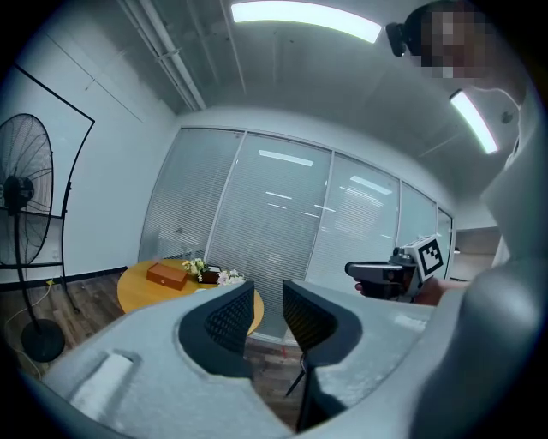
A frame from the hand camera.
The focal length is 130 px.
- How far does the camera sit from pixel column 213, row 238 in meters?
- 1.38m.
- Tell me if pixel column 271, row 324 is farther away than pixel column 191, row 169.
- Nope.
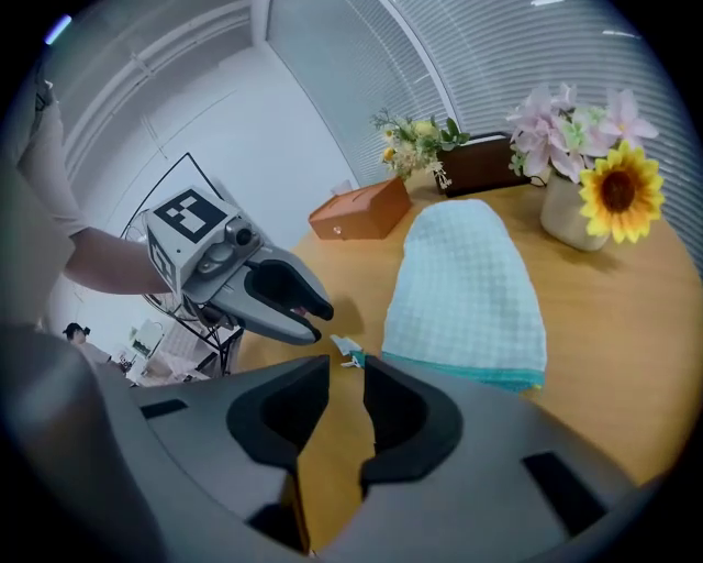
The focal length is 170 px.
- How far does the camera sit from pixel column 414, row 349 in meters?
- 0.14m.
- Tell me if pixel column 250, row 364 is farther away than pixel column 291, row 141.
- Nope.
